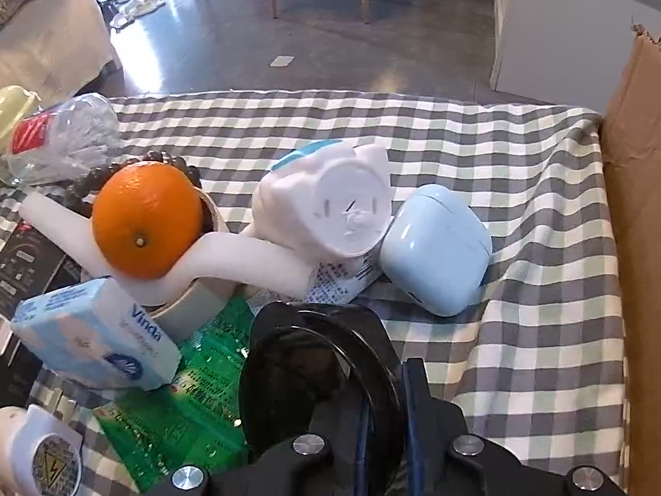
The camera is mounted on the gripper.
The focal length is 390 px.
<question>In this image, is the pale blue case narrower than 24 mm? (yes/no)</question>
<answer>no</answer>
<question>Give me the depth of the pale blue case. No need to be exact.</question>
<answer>about 156 mm</answer>
